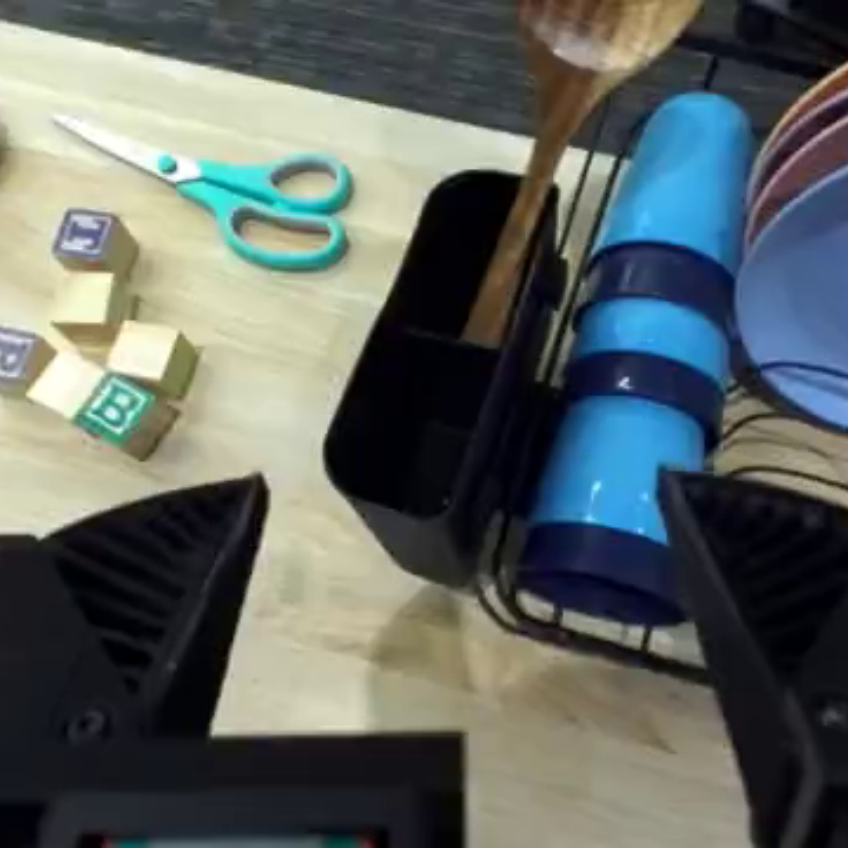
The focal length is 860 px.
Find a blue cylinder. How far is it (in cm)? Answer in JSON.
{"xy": [646, 366], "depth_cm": 36.3}
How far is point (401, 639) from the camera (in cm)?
41.6
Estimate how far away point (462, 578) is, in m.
0.386
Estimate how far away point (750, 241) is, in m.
0.387
